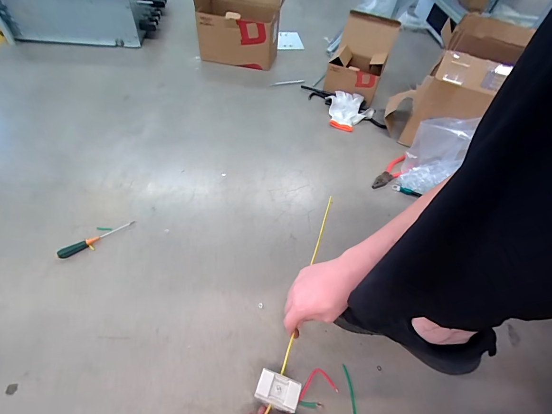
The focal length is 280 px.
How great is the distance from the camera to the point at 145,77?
1.01 m

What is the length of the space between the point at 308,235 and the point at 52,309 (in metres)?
0.51

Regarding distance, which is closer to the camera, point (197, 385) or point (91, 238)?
point (197, 385)

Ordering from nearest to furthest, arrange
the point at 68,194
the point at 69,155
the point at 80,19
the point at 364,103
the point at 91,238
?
the point at 91,238 < the point at 68,194 < the point at 69,155 < the point at 364,103 < the point at 80,19

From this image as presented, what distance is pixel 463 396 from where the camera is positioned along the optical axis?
471 mm

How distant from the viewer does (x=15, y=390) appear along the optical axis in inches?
16.76

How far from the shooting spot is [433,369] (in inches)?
19.13

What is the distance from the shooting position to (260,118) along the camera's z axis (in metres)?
0.86

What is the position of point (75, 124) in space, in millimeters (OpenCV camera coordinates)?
(-551, -228, 765)

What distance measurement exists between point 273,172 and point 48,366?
0.59 m

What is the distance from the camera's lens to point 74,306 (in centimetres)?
50.4

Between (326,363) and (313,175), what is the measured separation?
44.2cm

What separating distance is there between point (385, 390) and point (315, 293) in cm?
21.8

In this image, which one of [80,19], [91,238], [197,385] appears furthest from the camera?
[80,19]

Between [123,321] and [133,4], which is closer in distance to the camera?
[123,321]

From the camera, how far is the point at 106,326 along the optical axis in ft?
1.60

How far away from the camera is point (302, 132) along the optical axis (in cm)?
84.6

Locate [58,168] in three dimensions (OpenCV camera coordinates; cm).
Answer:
(-56.6, -10.0, 72.4)

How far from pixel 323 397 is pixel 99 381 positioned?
35.7cm

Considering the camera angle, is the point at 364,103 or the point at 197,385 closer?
the point at 197,385

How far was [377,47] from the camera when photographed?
3.047 feet

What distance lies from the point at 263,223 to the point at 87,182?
438 millimetres

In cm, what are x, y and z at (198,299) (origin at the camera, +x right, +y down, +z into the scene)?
(-14.8, 17.7, 53.3)
